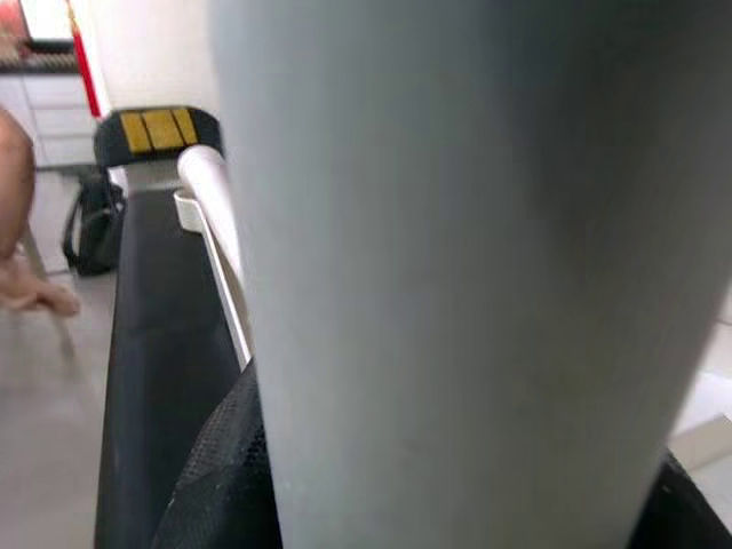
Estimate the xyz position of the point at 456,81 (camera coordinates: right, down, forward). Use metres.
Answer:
(0.008, -0.016, 0.039)

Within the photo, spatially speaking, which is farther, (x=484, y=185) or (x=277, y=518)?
(x=277, y=518)

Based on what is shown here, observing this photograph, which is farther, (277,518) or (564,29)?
(277,518)

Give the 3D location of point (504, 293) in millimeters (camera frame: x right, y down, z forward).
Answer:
(13, 2, 45)

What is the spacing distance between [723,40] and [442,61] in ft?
0.075

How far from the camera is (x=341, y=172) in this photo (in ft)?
0.146

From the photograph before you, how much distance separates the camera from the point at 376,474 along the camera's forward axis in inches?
2.18

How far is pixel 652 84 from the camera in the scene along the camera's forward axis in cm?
3.9

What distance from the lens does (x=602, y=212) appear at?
42 millimetres

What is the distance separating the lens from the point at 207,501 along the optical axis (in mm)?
59

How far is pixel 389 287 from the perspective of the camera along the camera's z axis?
47 millimetres

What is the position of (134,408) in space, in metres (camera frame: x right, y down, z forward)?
(-0.151, 0.091, 0.299)

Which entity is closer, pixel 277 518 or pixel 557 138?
pixel 557 138

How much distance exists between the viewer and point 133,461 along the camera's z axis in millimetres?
268

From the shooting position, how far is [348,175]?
1.75 inches

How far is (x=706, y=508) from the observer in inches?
2.49

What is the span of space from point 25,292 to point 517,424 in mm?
1245

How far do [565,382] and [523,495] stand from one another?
0.017m

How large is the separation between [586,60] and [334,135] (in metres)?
0.022
